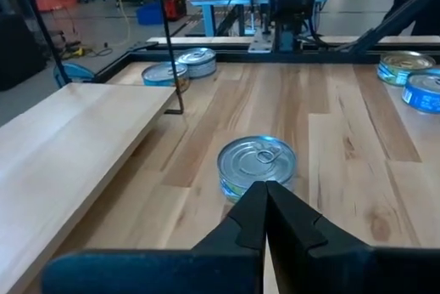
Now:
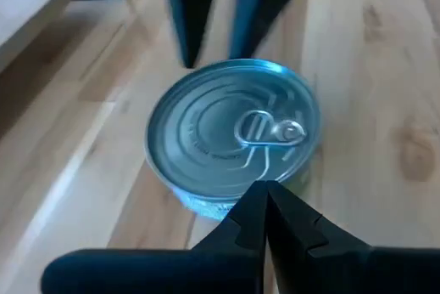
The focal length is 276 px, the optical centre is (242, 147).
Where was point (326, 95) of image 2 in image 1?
[326, 190]
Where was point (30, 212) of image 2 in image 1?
hidden
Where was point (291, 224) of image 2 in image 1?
on the gripper
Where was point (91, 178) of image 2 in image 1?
[183, 235]
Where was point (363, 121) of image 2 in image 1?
[349, 206]
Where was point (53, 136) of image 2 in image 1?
[150, 207]
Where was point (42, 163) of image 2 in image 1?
[146, 225]
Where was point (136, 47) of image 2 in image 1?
[197, 150]
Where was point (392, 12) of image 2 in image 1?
[360, 141]
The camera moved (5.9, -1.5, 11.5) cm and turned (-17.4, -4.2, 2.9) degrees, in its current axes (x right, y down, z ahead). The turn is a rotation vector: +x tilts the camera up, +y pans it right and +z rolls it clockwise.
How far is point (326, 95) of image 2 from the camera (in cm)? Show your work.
Match in image 1: (326, 190)
Lens distortion: small
Without the rotation = (326, 190) rotated by (17.4, 4.2, -2.9) degrees = (349, 101)
Disparity in x = 349 − 326 = 23 px
Pixels from centre = 349 − 242 = 107 px
Depth = (focal length × move right − pixels from centre × move ahead) ÷ disparity = (276 × 5.9 − 107 × 11.5) ÷ 23 = (1628.4 − 1230.5) ÷ 23 = 397.9 ÷ 23 = 17.3 cm
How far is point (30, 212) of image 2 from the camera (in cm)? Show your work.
Match in image 1: hidden, so can't triangulate
Estimated depth ≈ 16.1 cm
